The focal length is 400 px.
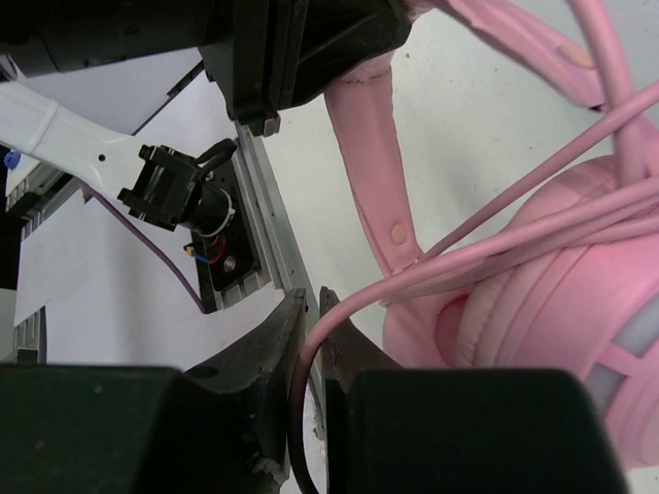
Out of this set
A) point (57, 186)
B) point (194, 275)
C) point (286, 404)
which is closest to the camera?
point (286, 404)

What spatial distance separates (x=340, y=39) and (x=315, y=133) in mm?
334

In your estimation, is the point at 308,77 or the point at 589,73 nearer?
the point at 589,73

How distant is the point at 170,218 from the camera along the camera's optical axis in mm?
432

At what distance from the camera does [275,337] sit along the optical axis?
0.10 metres

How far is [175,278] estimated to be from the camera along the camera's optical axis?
0.56 m

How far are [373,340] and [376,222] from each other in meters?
0.18

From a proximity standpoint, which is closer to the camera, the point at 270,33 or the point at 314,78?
the point at 270,33

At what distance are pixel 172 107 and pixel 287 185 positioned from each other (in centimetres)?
34.3

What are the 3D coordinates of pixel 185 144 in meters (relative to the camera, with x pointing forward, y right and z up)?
(0.635, -0.228, 0.172)

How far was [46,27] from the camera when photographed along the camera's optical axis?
0.10 meters

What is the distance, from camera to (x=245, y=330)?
18.05 inches

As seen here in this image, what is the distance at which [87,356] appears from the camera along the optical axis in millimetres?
622

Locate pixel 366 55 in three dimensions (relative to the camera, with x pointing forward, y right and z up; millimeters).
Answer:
(179, 16, 89)

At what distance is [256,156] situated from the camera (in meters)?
0.55

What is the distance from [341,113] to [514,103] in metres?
0.24

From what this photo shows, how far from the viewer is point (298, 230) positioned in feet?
1.51

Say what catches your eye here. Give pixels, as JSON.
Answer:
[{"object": "pink cable", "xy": [360, 298]}, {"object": "padded ear cup", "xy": [556, 310]}]
